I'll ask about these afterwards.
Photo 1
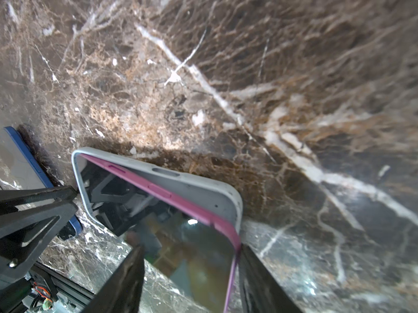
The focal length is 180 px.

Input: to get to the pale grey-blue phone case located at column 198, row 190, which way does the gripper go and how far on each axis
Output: Right 0.006 m, up 0.019 m, forward 0.028 m.
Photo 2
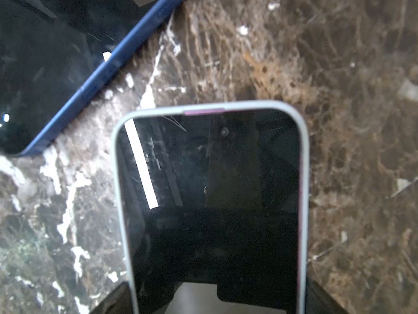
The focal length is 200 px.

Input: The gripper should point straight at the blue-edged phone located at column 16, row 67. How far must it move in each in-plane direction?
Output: Left 0.075 m, up 0.087 m.
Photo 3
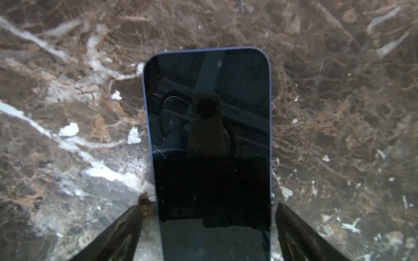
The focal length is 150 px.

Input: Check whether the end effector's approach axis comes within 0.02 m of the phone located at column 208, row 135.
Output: No.
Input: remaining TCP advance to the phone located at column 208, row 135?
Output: Approx. 0.019 m.
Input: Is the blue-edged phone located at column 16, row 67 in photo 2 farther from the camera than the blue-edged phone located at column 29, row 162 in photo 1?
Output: No.
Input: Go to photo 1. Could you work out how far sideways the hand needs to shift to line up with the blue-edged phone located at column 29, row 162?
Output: Left 0.184 m.
